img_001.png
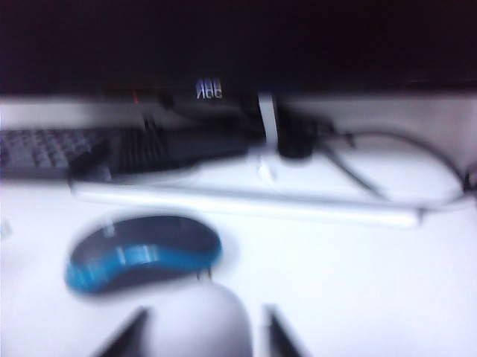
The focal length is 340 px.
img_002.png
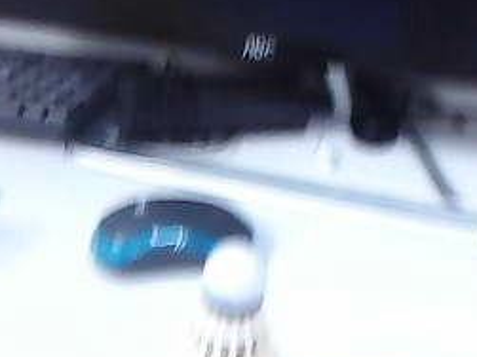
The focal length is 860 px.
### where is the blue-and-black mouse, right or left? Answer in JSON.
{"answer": "left"}

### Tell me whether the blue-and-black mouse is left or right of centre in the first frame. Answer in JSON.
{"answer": "left"}

